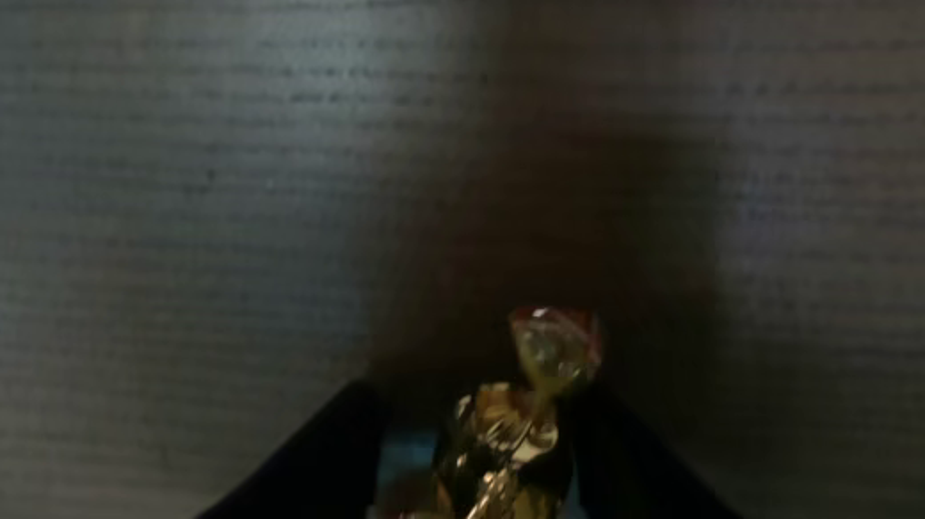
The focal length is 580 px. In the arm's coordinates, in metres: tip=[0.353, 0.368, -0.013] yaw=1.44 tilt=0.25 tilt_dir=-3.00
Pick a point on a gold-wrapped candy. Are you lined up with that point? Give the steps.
Gold-wrapped candy: pixel (522, 402)
Where the gripper would land: (486, 383)
Offset right in the picture ~ 0.006 m
Offset up in the picture ~ 0.006 m (measured in the arm's xy plane; from this camera angle, the point appears below the landing spot)
Picture right, in the arm's axes = (cos(yaw), sin(yaw)) = (cos(1.44), sin(1.44)) = (0.130, 0.991)
Picture up, in the arm's axes = (-sin(yaw), cos(yaw)) = (-0.991, 0.130)
Move = offset right * picture right + offset up * picture up = 0.006 * (0.130, 0.991) + 0.006 * (-0.991, 0.130) = (-0.005, 0.007) m
Goal = tip + move = (0.353, 0.368) + (-0.005, 0.007) = (0.348, 0.375) m
Distance to move = sqrt((-0.005)**2 + 0.007**2) = 0.009 m
Lined up (within 0.02 m)? 0.009 < 0.02, so yes
